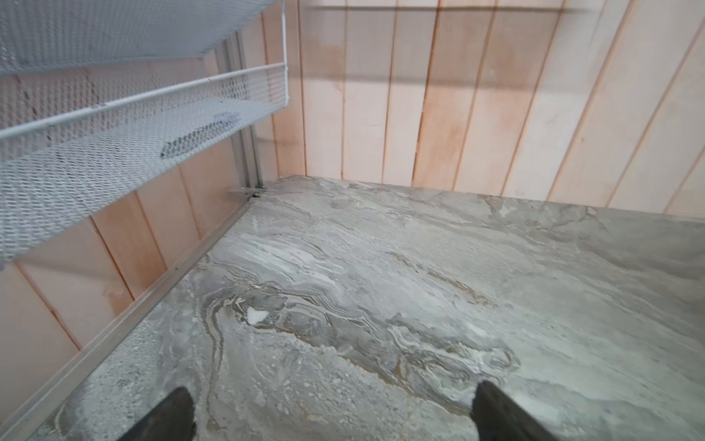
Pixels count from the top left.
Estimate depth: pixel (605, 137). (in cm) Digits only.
41.4

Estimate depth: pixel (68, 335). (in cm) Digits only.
25.1

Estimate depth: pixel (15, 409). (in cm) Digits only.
21.2

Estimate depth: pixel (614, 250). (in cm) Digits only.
36.2

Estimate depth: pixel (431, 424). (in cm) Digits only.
19.1

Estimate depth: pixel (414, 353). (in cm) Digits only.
23.5

